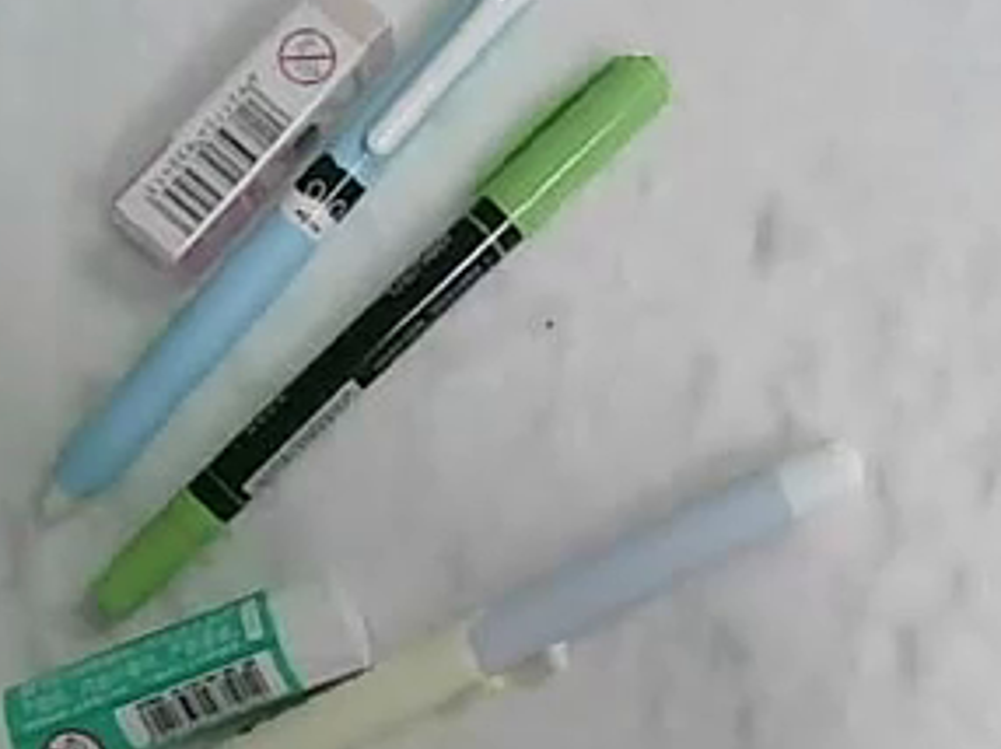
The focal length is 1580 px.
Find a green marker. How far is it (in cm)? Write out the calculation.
Pixel: (397, 334)
Edge pixels: (101, 615), (655, 61)
Size in pixels = sqrt((655 - 101)^2 + (615 - 61)^2) = 783 px
Physical size: about 14.3 cm
Depth = focal length * physical size / size in pixels = 1580 * 14.3 / 783 = 28.9 cm
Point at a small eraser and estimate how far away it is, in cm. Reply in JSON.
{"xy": [257, 131], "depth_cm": 28.4}
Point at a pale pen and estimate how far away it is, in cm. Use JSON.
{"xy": [516, 628], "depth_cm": 29.1}
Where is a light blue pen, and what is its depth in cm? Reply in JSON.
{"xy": [306, 204], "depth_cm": 28.9}
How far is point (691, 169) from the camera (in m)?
0.303
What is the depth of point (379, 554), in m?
0.293
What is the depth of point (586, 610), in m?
0.293
